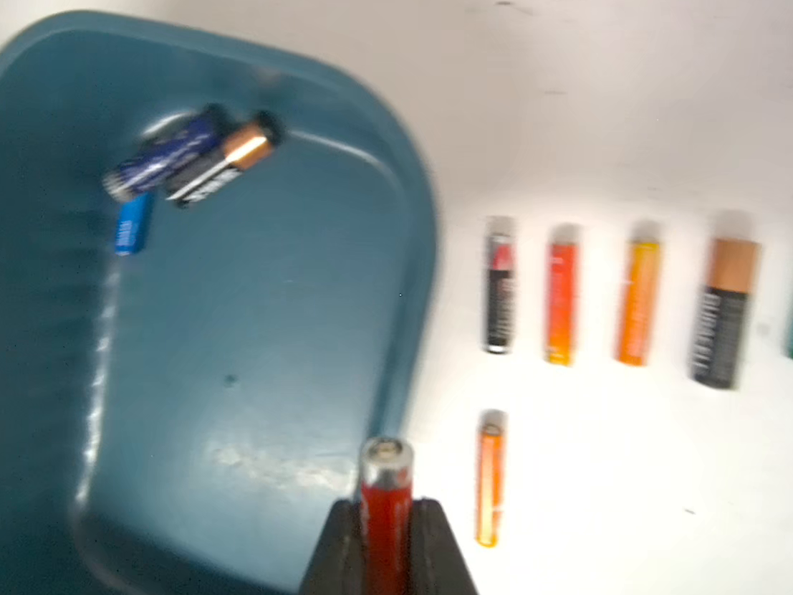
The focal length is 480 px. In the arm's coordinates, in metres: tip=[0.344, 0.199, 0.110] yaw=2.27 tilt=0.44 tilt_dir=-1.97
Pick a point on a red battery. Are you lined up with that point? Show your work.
Red battery: pixel (385, 477)
Where the gripper would land: (374, 528)
Offset right in the picture: about 0.004 m
Offset up in the picture: about 0.016 m
Picture right, in the arm's axes = (cos(yaw), sin(yaw)) = (cos(2.27), sin(2.27)) = (-0.644, 0.765)
Picture up, in the arm's axes = (-sin(yaw), cos(yaw)) = (-0.765, -0.644)
Move = offset right * picture right + offset up * picture up = 0.004 * (-0.644, 0.765) + 0.016 * (-0.765, -0.644) = (-0.015, -0.007) m
Target = tip + move = (0.344, 0.199) + (-0.015, -0.007) = (0.329, 0.192) m
Distance to move = sqrt((-0.015)^2 + (-0.007)^2) = 0.017 m
Lined up (within 0.02 m)? 0.017 < 0.02, so yes
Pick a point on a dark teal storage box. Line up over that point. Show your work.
Dark teal storage box: pixel (281, 309)
Where the gripper would land: (374, 528)
Offset right in the picture: about -0.062 m
Offset up in the picture: about 0.021 m
Picture right, in the arm's axes = (cos(yaw), sin(yaw)) = (cos(2.27), sin(2.27)) = (-0.644, 0.765)
Picture up, in the arm's axes = (-sin(yaw), cos(yaw)) = (-0.765, -0.644)
Move = offset right * picture right + offset up * picture up = -0.062 * (-0.644, 0.765) + 0.021 * (-0.765, -0.644) = (0.024, -0.061) m
Target = tip + move = (0.344, 0.199) + (0.024, -0.061) = (0.368, 0.138) m
Distance to move = sqrt(0.024^2 + (-0.061)^2) = 0.066 m
Lined up already (within 0.02 m)? 0.066 >= 0.02, so no
